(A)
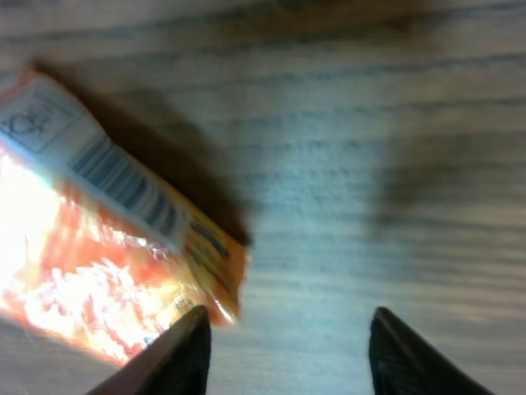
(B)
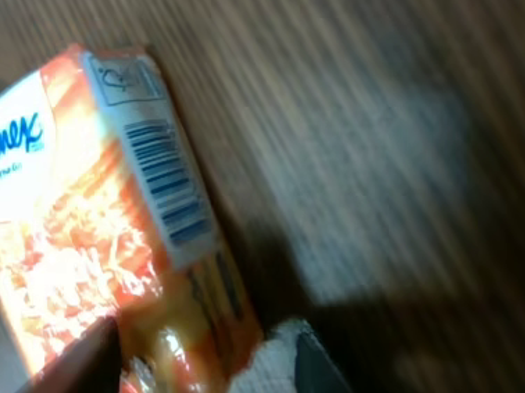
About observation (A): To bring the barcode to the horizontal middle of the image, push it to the right.
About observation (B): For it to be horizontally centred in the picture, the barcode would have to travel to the right.
